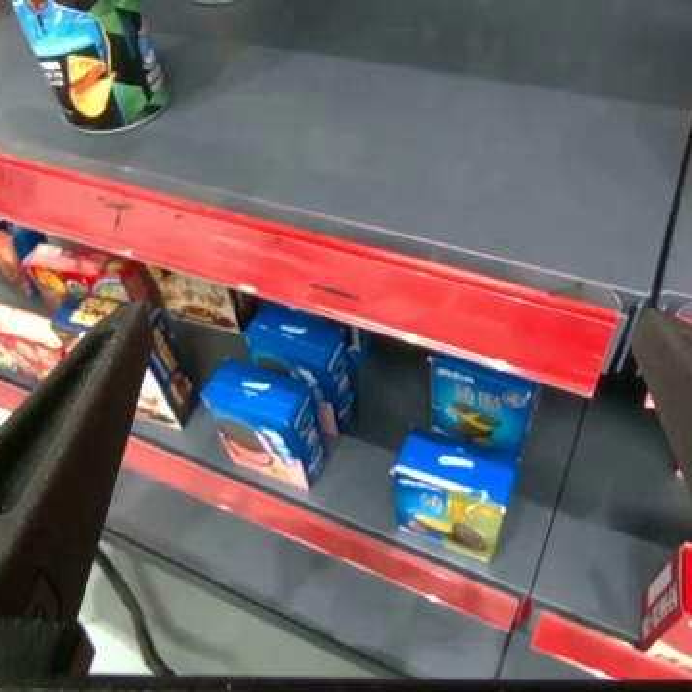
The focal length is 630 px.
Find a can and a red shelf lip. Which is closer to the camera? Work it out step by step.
Can: pixel (89, 35), depth ≈ 32.8 cm
Red shelf lip: pixel (452, 589), depth ≈ 61.9 cm
Depths: 32.8 < 61.9
Closer to the camera: can
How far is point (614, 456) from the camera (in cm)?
65.4
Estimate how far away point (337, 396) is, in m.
0.654
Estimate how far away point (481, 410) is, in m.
0.600
